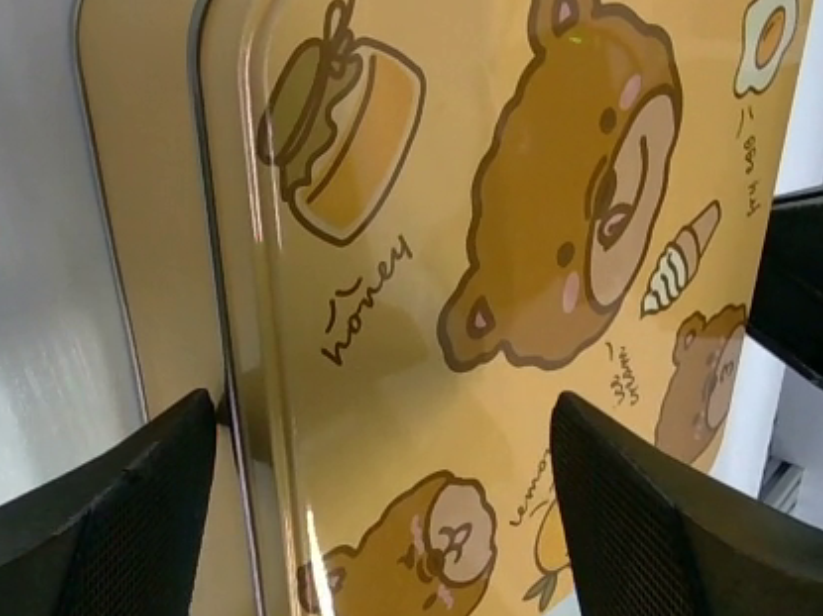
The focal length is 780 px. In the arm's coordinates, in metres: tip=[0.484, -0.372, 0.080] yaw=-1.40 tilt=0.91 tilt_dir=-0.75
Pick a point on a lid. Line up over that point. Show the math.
Lid: at (492, 135)
Where the gripper would land: (383, 412)
Gap right in the picture: about 0.021 m
Gap up in the picture: about 0.050 m
Picture right, in the arm's axes = (cos(yaw), sin(yaw)) = (cos(-1.40), sin(-1.40)) = (0.170, -0.985)
Picture up, in the arm's axes = (-sin(yaw), cos(yaw)) = (0.985, 0.170)
Move = gap right * picture right + gap up * picture up = 0.021 * (0.170, -0.985) + 0.050 * (0.985, 0.170) = (0.053, -0.012) m
New position = tip + move = (0.484, -0.372) + (0.053, -0.012) = (0.537, -0.384) m
Length of the move = sqrt(0.053^2 + (-0.012)^2) = 0.054 m
Lined up before the move (within 0.02 m)? 0.054 >= 0.02, so no
